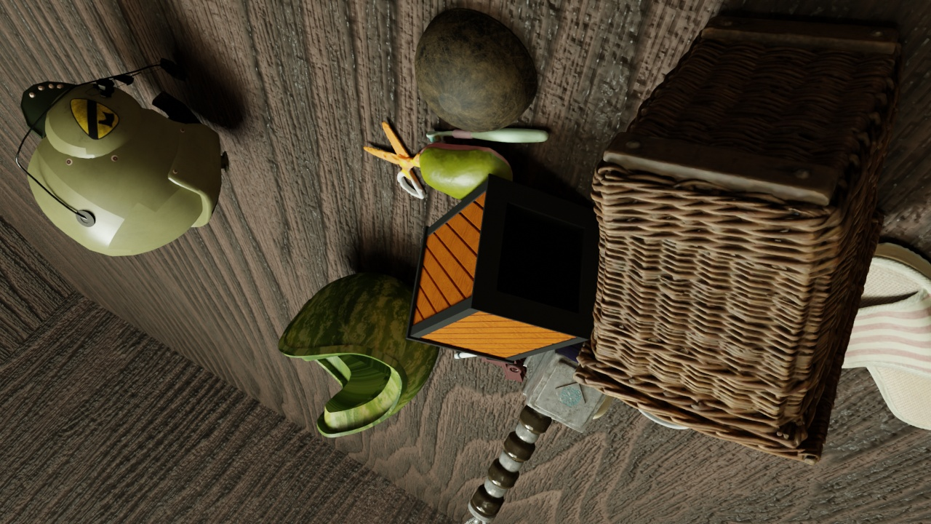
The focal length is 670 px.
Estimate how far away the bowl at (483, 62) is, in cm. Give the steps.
Opposite edges: (415, 72), (537, 72)
Real size across the view ≈ 11.4 cm
Size in the image = 537 - 415 = 122 px
Depth = focal length * real size / size in the image = 670 * 11.4 / 122 = 62.6 cm
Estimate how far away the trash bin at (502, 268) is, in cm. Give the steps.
Opposite edges: (417, 268), (597, 268)
Real size across the view ≈ 19.8 cm
Size in the image = 597 - 417 = 180 px
Depth = focal length * real size / size in the image = 670 * 19.8 / 180 = 73.7 cm
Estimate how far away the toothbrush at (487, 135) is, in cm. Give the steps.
Opposite edges: (426, 135), (548, 135)
Real size across the view ≈ 12.8 cm
Size in the image = 548 - 426 = 122 px
Depth = focal length * real size / size in the image = 670 * 12.8 / 122 = 70.3 cm
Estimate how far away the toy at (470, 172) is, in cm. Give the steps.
Opposite edges: (418, 168), (513, 176)
Real size across the view ≈ 10.3 cm
Size in the image = sqrt((513 - 418)^2 + (176 - 168)^2) = 95 px
Depth = focal length * real size / size in the image = 670 * 10.3 / 95 = 72.6 cm
